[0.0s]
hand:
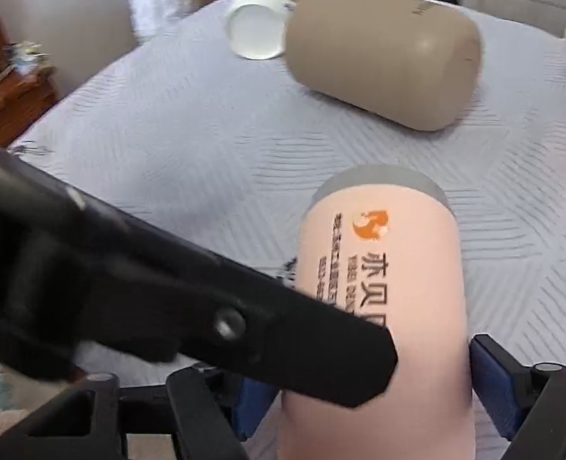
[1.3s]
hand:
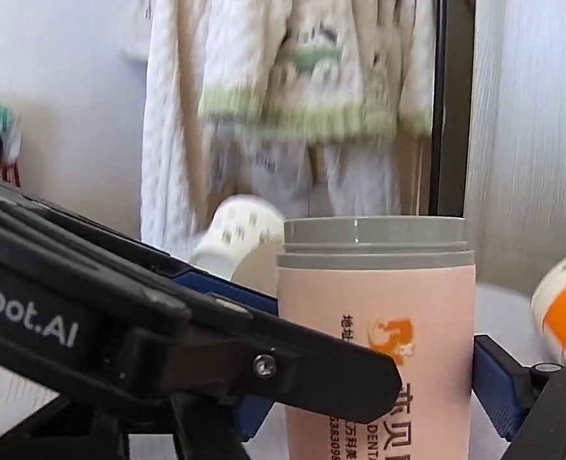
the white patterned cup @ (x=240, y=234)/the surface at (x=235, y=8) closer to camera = white patterned cup @ (x=240, y=234)
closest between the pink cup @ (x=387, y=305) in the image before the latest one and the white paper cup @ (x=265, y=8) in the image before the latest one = pink cup
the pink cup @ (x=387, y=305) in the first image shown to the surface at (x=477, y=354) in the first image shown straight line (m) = 0.027
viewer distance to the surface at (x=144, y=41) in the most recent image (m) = 1.290
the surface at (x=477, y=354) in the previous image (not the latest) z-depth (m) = 0.113
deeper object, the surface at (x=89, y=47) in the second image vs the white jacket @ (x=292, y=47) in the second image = surface at (x=89, y=47) in the second image
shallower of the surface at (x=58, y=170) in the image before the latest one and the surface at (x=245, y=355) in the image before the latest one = surface at (x=245, y=355) in the image before the latest one
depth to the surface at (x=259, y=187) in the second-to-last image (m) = 0.258
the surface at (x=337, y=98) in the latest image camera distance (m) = 0.770
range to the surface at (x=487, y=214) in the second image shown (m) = 0.943
